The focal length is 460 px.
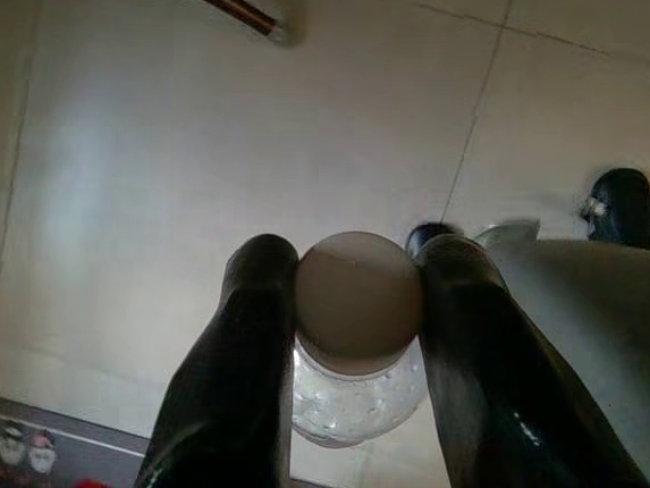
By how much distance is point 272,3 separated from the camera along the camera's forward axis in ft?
1.857

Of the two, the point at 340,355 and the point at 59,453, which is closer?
the point at 340,355

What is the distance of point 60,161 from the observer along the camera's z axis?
63.7 centimetres

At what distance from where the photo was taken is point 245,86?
0.590 m

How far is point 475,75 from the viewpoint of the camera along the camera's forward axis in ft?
1.844

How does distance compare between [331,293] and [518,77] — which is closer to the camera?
[331,293]

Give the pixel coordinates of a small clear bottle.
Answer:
(359,368)

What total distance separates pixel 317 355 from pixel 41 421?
0.763m

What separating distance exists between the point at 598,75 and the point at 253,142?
1.392ft

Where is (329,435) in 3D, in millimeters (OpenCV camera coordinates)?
(1, 51, 124)

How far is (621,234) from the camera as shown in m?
0.515

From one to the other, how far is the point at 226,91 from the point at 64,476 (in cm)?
61.0

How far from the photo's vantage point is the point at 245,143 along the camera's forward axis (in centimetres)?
60.3

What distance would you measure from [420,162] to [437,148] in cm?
2.7

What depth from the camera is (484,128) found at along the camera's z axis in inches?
22.35

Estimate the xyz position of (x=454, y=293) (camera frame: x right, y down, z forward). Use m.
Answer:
(0.022, 0.008, 0.078)

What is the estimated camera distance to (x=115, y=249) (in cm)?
64.3

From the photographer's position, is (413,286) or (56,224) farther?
(56,224)
